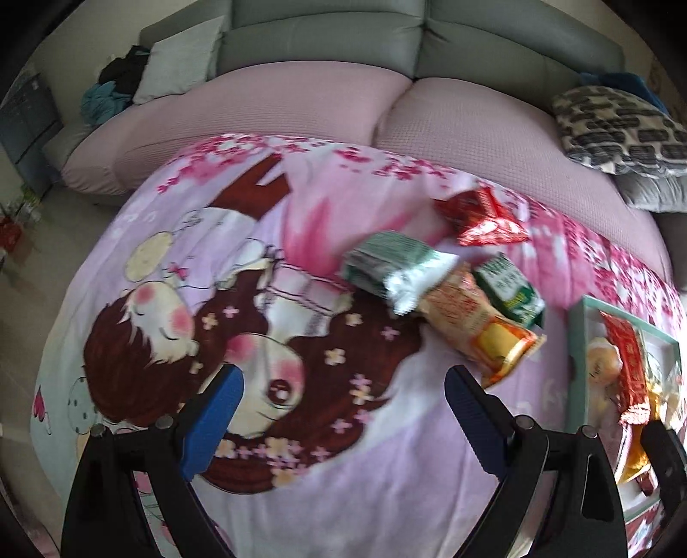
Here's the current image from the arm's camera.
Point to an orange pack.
(x=479, y=324)

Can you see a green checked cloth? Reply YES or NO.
NO

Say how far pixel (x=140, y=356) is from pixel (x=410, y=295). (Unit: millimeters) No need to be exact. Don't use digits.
two hundred twenty-nine millimetres

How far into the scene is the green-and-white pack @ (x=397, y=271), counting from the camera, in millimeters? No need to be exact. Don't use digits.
one hundred sixty-six millimetres

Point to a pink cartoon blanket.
(x=180, y=301)

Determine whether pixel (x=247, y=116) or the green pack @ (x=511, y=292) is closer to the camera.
the green pack @ (x=511, y=292)

